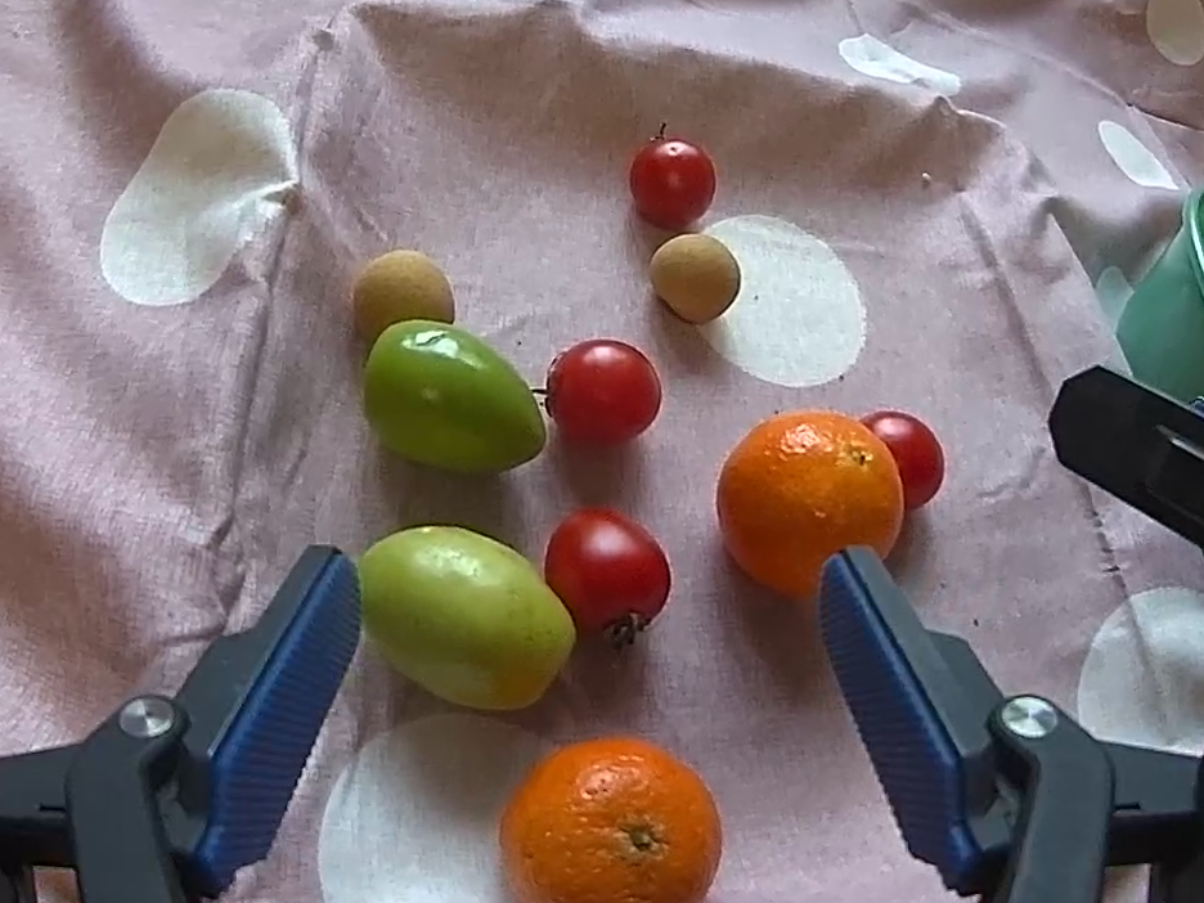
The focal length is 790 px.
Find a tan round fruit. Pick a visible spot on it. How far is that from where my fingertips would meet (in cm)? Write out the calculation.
Where the fingertips would meet: at (599, 563), depth ≈ 13.1 cm
Tan round fruit: at (695, 273), depth ≈ 22.8 cm
Forward = object depth − fingertip depth = 22.8 − 13.1 = 9.7 cm
Right of the fingertips ≈ 2.8 cm
Down from the fingertips ≈ -5.9 cm
Straight-line distance = √(forward² + right² + down²) = √(9.7² + 2.8² + (-5.9)²) = 11.7 cm
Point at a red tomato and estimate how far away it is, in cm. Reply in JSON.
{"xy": [902, 423], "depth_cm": 20.7}
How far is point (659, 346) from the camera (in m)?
0.23
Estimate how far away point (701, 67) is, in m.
0.27
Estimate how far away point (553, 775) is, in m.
0.13
